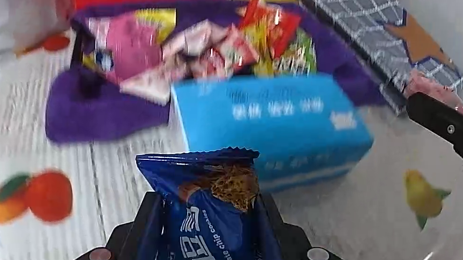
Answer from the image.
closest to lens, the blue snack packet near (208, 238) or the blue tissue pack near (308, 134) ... blue snack packet
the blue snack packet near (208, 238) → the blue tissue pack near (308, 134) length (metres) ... 0.130
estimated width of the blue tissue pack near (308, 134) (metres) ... 0.092
